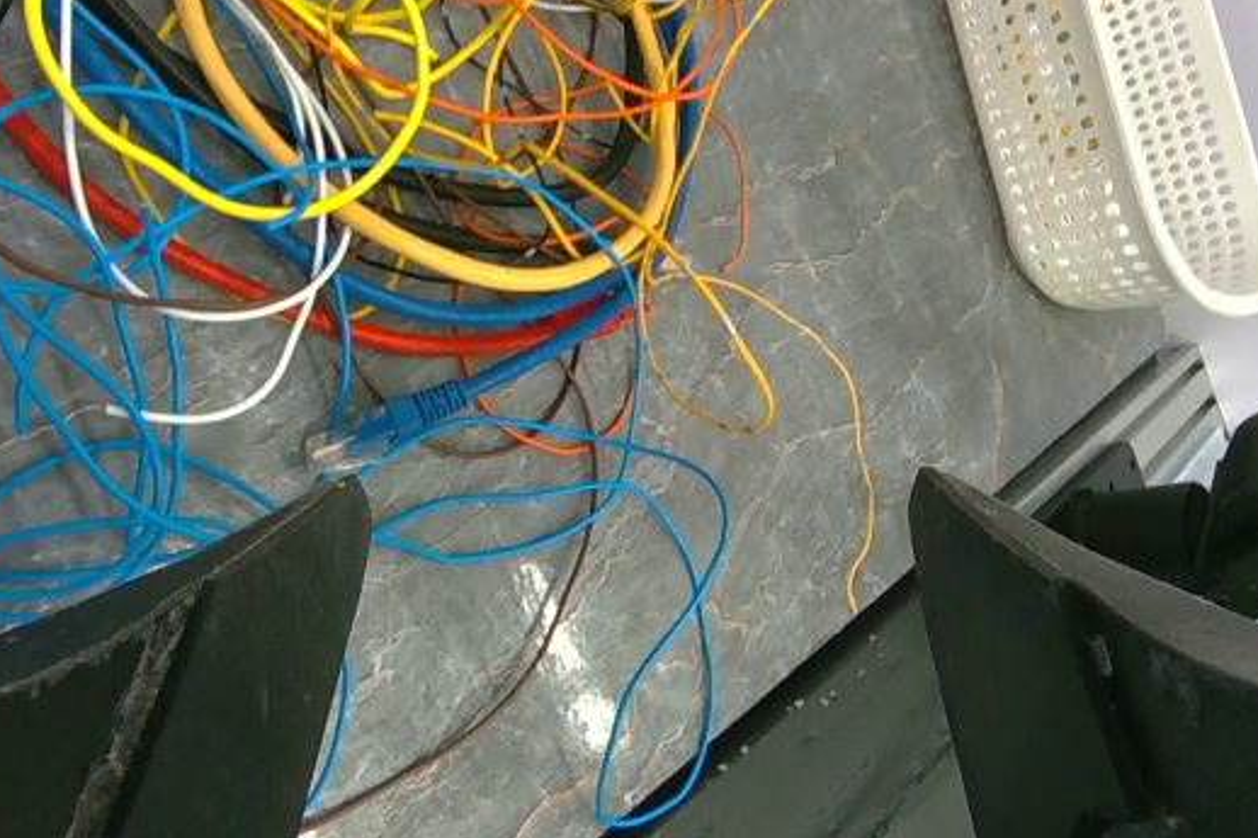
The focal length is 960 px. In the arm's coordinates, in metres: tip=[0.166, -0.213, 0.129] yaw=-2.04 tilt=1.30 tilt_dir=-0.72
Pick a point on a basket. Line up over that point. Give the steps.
Basket: at (1089, 40)
Going straight down, the gripper lands at: (317, 575)
Error right in the picture: about 0.331 m
Error up in the picture: about 0.283 m
Picture right, in the arm's axes = (cos(yaw), sin(yaw)) = (cos(-2.04), sin(-2.04)) = (-0.452, -0.892)
Picture up, in the arm's axes = (-sin(yaw), cos(yaw)) = (0.892, -0.452)
Move = error right * picture right + error up * picture up = 0.331 * (-0.452, -0.892) + 0.283 * (0.892, -0.452) = (0.103, -0.423) m
New position = tip + move = (0.166, -0.213) + (0.103, -0.423) = (0.269, -0.636) m
Length of the move = sqrt(0.103^2 + (-0.423)^2) = 0.435 m
Lined up already (within 0.02 m)? 0.435 >= 0.02, so no
